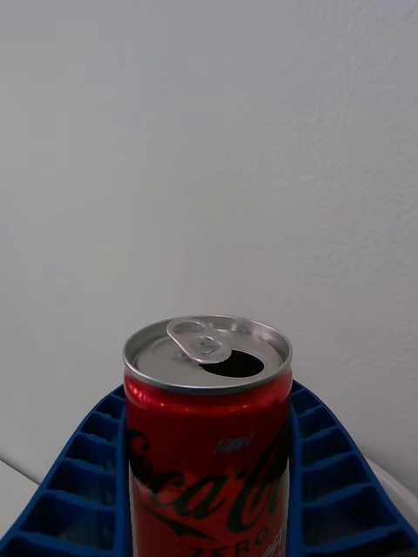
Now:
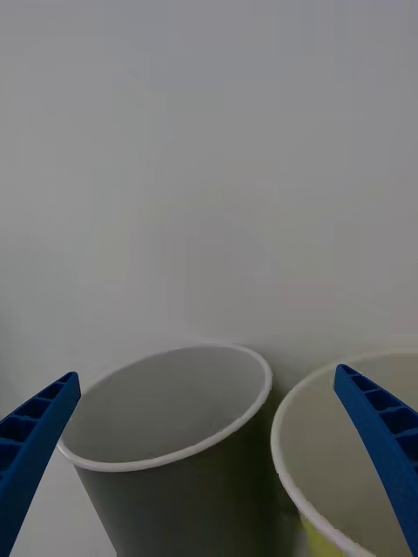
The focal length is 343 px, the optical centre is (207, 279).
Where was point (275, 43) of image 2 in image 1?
out of view
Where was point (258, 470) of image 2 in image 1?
out of view
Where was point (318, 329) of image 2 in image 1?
out of view
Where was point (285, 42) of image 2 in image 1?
out of view
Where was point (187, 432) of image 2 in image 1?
out of view
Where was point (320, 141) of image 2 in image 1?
out of view
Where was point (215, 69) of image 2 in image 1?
out of view
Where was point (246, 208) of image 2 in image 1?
out of view
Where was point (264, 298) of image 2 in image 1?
out of view
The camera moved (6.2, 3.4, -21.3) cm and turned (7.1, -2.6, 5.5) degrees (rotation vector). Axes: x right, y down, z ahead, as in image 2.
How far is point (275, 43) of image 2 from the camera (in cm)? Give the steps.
Same point in image 1: out of view, so can't triangulate
Depth by eye ~ 27.4 cm
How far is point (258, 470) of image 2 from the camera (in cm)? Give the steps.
Same point in image 1: out of view, so can't triangulate
Depth by eye ~ 28.1 cm
